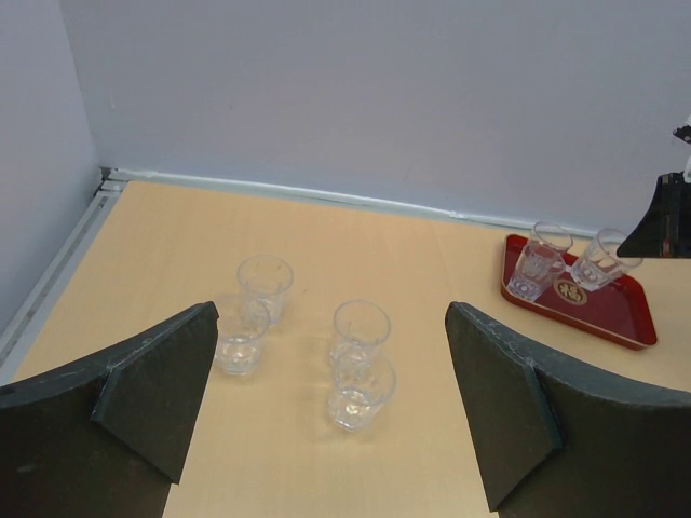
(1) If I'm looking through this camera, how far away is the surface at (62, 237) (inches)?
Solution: 23.1in.
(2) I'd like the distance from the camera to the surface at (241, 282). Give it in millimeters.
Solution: 500mm.
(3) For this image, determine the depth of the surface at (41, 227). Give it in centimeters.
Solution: 54.0cm.
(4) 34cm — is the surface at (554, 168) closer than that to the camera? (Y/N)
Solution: N.
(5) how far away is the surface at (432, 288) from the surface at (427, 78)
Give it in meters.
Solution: 0.308m.
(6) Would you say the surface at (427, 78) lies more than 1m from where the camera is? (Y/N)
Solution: N.
